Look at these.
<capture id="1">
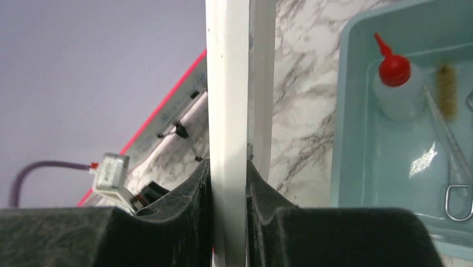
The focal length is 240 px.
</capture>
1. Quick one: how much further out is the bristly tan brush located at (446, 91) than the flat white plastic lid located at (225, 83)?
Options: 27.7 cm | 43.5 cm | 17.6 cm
27.7 cm
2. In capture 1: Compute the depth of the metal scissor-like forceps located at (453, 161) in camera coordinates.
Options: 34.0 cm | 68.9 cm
34.0 cm
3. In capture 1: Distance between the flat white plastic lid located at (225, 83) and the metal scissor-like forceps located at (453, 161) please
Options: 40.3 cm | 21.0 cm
40.3 cm
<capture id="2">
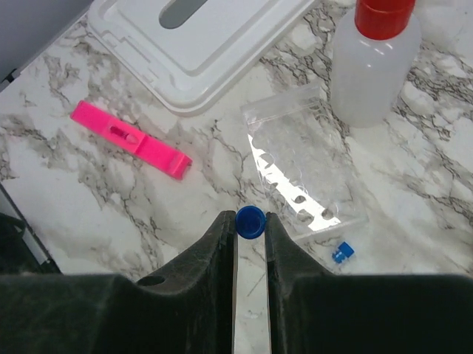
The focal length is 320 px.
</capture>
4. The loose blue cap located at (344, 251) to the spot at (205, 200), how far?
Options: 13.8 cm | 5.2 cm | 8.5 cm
13.8 cm
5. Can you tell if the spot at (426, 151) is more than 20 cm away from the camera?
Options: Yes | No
Yes
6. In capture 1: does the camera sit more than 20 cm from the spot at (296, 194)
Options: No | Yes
Yes
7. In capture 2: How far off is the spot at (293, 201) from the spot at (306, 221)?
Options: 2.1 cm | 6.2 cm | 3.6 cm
2.1 cm
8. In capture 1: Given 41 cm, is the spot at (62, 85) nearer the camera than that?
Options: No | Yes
No
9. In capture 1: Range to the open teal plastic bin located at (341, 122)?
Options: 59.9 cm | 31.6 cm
31.6 cm
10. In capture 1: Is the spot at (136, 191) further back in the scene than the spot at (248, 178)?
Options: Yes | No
Yes
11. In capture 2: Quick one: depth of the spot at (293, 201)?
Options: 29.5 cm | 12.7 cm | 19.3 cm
29.5 cm
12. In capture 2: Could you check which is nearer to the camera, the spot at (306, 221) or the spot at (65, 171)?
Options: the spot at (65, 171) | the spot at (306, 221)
the spot at (306, 221)
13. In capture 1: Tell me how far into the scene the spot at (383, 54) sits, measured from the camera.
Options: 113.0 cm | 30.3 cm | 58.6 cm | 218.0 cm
30.3 cm
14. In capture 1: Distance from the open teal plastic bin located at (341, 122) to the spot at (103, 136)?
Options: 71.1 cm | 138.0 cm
71.1 cm
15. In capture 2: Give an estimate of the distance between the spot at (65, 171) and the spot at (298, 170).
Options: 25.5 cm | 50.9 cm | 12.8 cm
25.5 cm
